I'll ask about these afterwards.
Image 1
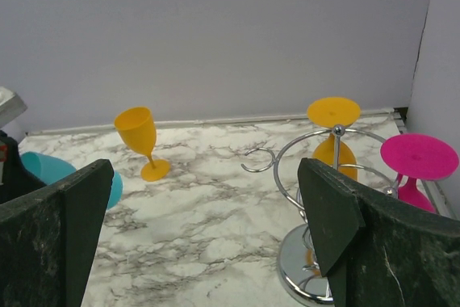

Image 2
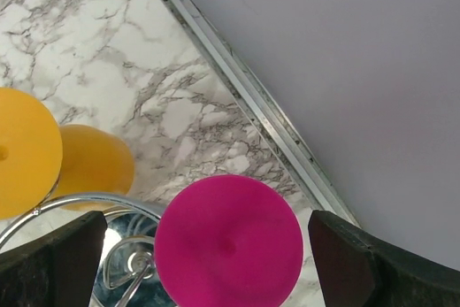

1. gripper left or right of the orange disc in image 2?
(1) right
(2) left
1
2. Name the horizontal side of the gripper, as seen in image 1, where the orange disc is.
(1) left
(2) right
2
